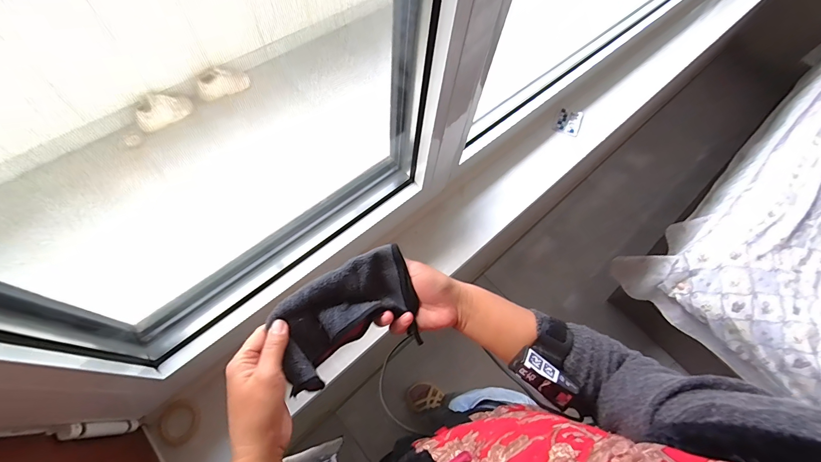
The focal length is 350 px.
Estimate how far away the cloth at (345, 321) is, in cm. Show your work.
Edge pixels: (282, 367), (413, 285)
Physical size ~ 17.4 cm
Apparent size = sqrt((413 - 282)**2 + (367 - 285)**2) = 155 px
Depth = focal length * physical size / apparent size = 350 * 17.4 / 155 = 39.3 cm
